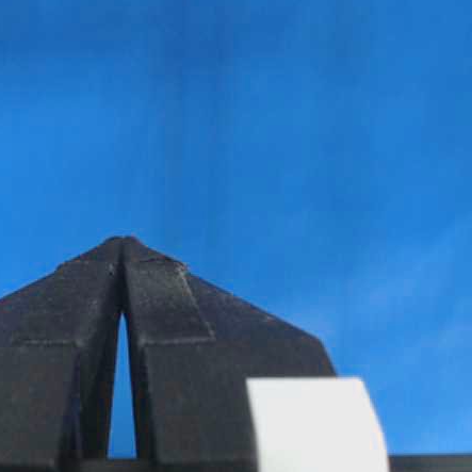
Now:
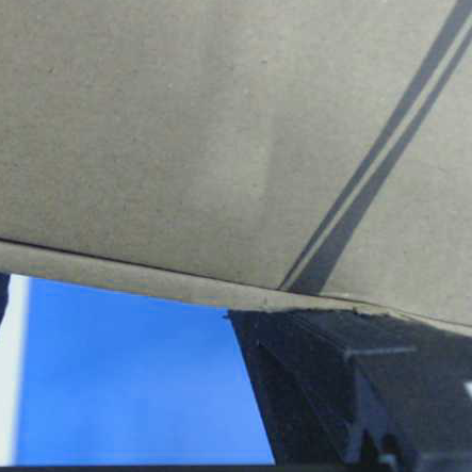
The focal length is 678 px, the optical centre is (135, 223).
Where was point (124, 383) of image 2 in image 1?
out of view
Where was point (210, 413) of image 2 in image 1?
[2, 95]
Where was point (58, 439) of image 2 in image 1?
out of view
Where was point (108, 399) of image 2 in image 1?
out of view
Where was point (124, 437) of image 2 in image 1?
out of view
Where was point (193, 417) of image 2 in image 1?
out of view
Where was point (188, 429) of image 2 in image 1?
out of view
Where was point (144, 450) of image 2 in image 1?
out of view
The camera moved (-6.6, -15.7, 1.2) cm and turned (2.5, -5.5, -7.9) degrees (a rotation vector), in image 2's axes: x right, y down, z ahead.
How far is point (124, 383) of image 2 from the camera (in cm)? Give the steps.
Same point in image 1: out of view, so can't triangulate
Depth by eye ≈ 35.6 cm
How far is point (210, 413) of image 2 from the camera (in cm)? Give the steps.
Same point in image 1: (2, 95)
Lens distortion: small
With the camera's turn undone = (2, 95) rotated by (-2.5, 5.5, 7.9) degrees = (85, 115)
Disparity in y = 115 − 413 = -298 px
Pixels from centre = 115 − 223 = -108 px
Depth = (focal length × move down − pixels from centre × move ahead) ÷ disparity = (678 × (-15.7) − (-108) × 1.2) ÷ (-298) = (-10644.6 − (-129.6)) ÷ (-298) = -10515 ÷ (-298) = 35.3 cm
